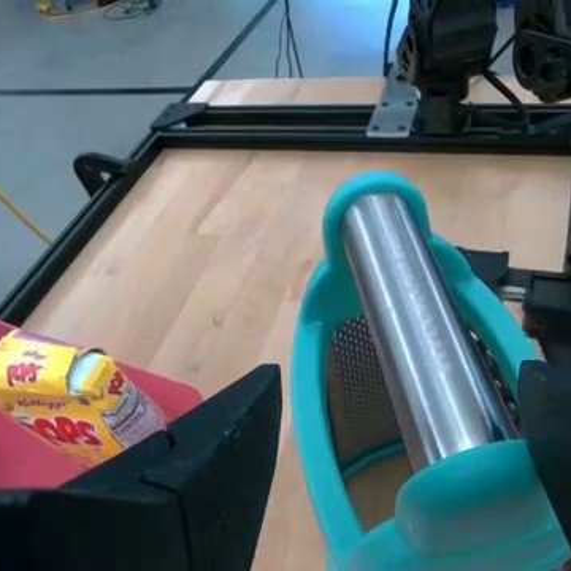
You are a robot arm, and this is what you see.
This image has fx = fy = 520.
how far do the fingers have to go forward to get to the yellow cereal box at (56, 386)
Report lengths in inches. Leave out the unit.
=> 5.7
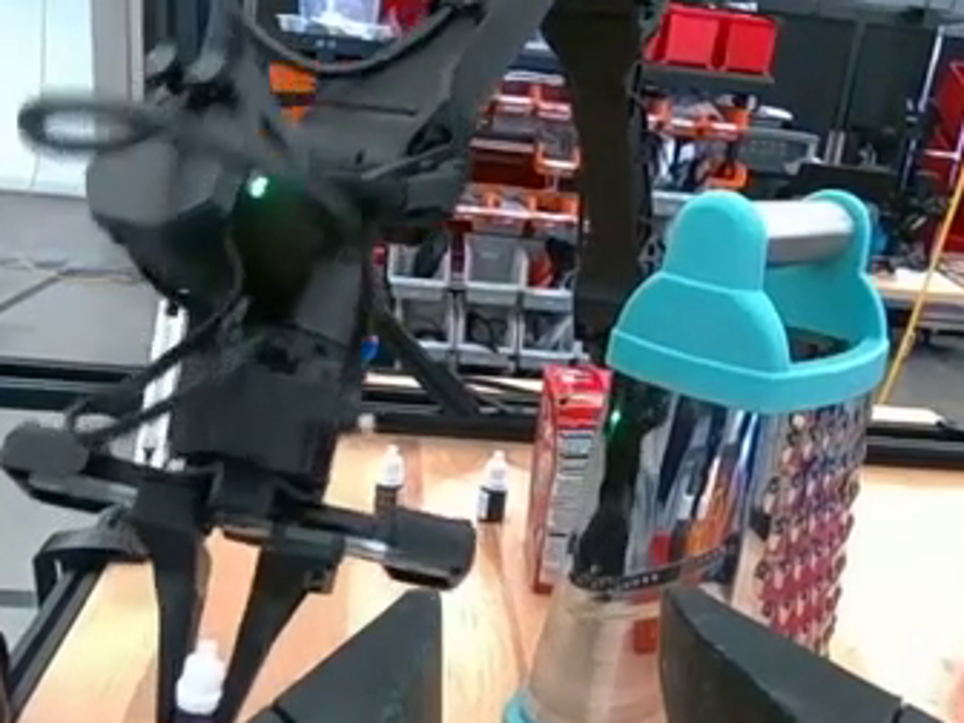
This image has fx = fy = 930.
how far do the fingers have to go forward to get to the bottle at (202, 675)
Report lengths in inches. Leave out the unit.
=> 8.0
